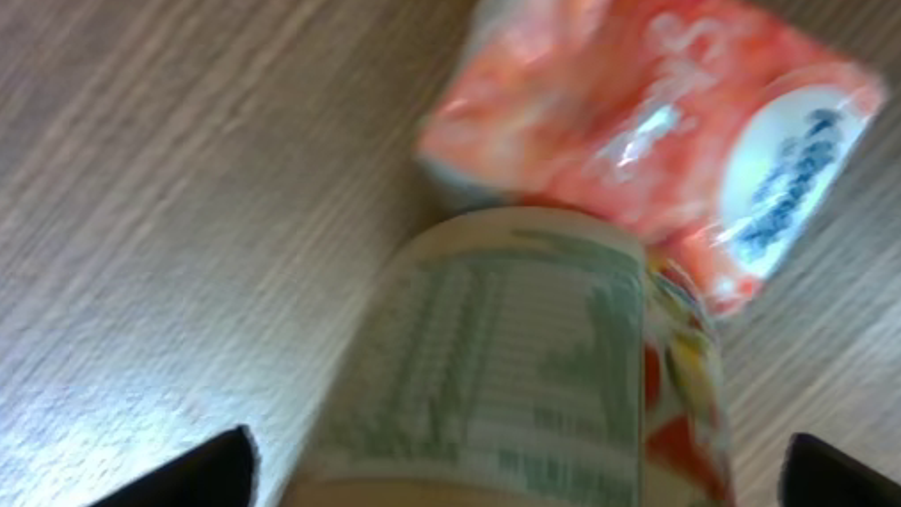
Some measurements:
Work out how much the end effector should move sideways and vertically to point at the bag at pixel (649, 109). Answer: Move 2.4 cm right and 5.0 cm up to align with the bag at pixel (649, 109).
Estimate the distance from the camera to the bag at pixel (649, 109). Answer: Estimated at 10.8 cm.
